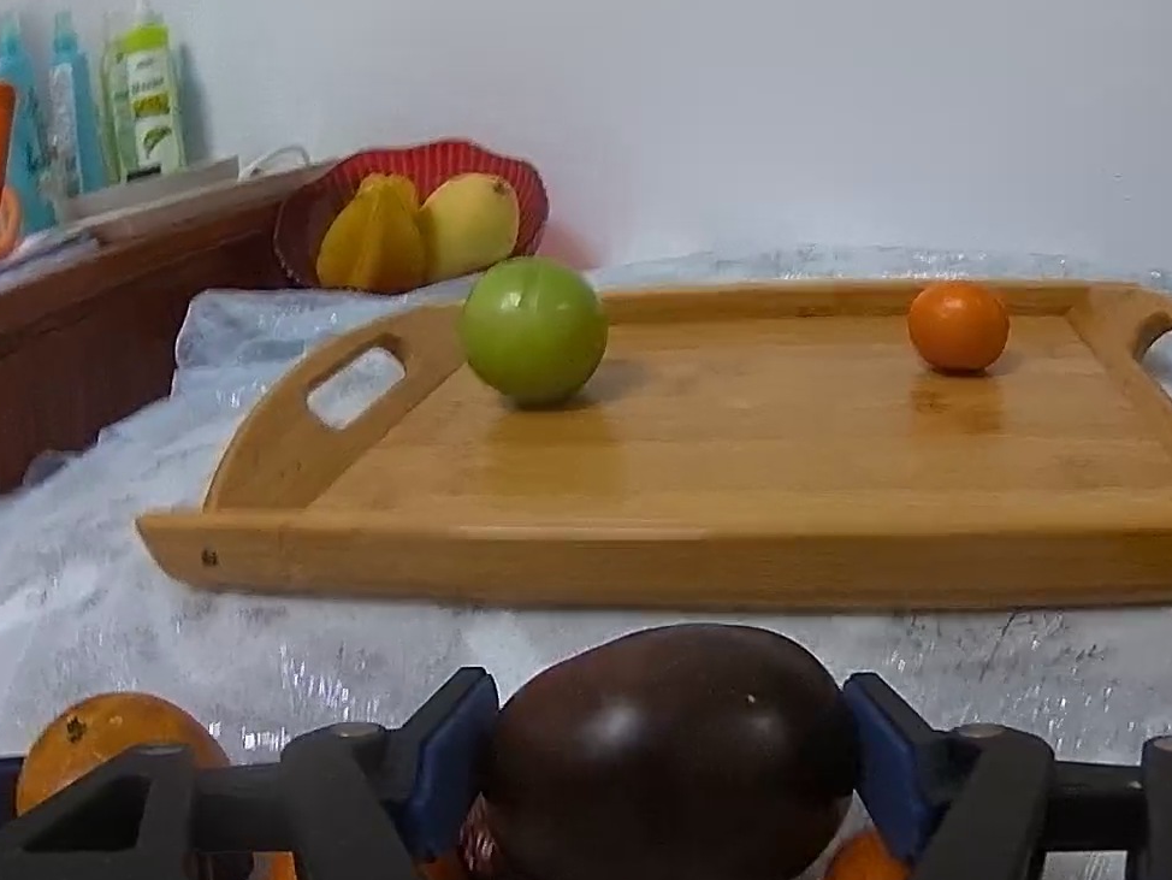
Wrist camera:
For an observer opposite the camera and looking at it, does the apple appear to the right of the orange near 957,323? yes
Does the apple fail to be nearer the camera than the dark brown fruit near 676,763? yes
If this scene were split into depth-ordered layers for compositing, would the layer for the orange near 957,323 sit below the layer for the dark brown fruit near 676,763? yes
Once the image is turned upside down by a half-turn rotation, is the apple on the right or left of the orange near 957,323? right
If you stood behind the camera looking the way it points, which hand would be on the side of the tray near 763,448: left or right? right
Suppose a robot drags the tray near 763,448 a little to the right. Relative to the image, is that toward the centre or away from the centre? away from the centre
